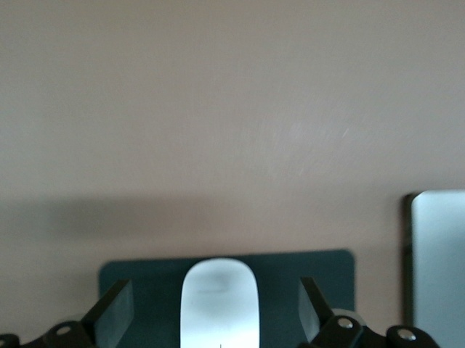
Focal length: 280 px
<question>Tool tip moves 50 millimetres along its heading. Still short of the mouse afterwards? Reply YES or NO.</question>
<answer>NO.</answer>
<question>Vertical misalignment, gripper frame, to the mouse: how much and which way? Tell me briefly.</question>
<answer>Go 34 millimetres down.</answer>
